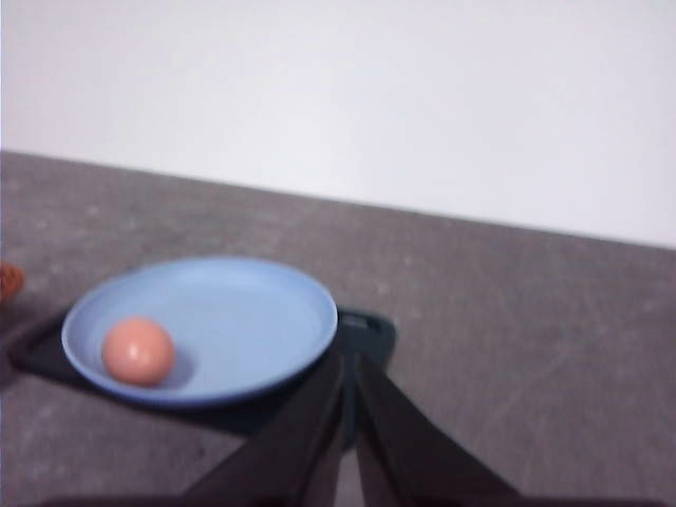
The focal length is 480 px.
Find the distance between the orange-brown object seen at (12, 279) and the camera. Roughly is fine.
0.34 metres
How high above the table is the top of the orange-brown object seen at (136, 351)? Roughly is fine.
0.05 metres
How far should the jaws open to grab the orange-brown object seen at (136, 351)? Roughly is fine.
0.05 metres
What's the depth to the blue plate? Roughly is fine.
0.40 metres
